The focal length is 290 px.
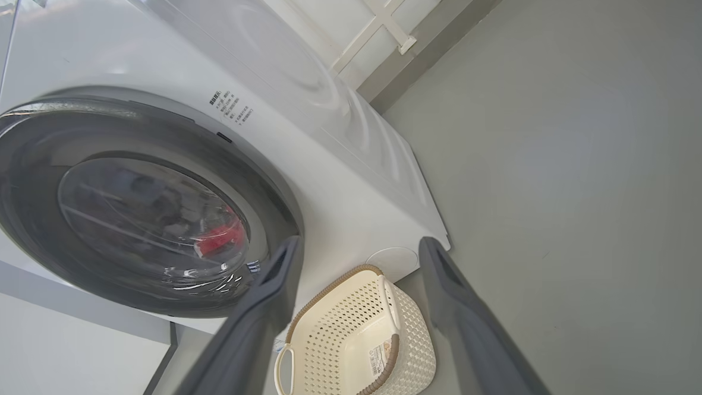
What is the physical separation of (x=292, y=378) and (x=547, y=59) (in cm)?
84.8

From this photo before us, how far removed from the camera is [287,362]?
561 mm

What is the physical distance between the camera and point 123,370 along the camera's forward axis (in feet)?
4.997

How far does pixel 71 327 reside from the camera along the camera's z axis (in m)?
1.384

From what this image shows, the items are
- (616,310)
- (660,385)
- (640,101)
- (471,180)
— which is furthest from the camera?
(471,180)

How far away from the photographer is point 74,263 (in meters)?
0.475

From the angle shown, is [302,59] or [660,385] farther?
[302,59]

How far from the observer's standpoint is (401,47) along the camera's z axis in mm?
1026

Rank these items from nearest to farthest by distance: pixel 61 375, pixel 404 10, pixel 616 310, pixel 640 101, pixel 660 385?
pixel 660 385, pixel 616 310, pixel 640 101, pixel 404 10, pixel 61 375

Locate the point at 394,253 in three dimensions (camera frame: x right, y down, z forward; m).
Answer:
(0.081, 0.105, 0.533)

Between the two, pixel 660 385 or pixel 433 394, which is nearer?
pixel 660 385

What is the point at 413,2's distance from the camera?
1.039 meters

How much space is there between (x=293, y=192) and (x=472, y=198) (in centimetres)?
36.9

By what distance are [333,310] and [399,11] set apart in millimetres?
1043

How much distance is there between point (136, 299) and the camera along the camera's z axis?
0.538 m

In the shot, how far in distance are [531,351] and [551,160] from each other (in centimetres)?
31.9

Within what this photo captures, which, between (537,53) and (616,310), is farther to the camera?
(537,53)

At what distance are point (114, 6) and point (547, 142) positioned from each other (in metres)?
0.652

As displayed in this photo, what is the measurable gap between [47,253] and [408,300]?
1.943 feet

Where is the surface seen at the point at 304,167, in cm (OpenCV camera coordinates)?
(-6.4, -4.0, 40.1)

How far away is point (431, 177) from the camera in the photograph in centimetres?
71.2

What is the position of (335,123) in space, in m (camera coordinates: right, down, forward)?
(-0.024, -0.116, 0.465)

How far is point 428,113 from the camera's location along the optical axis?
872 millimetres
